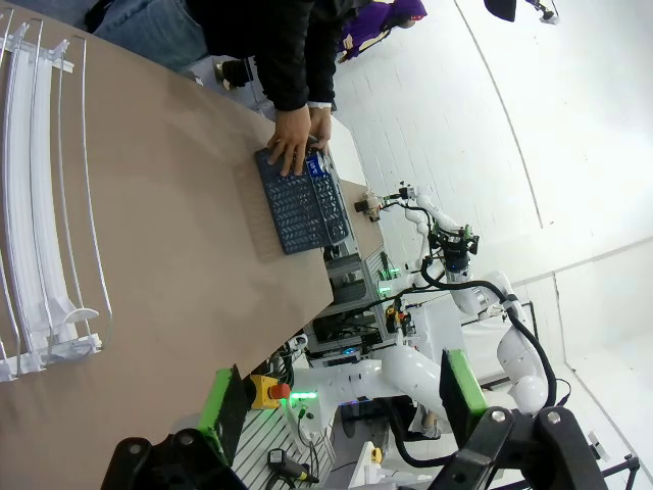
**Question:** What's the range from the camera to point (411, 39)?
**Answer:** Approx. 4.15 m.

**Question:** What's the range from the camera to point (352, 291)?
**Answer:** Approx. 2.83 m.

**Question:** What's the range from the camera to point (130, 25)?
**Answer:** Approx. 0.54 m.

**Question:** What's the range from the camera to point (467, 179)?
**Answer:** Approx. 4.22 m.

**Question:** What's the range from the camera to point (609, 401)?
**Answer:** Approx. 2.92 m.

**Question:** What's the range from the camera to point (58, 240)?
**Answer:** Approx. 0.33 m.

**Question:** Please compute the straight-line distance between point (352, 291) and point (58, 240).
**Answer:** Approx. 2.55 m.

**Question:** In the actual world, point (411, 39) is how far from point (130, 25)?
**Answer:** Approx. 4.60 m.

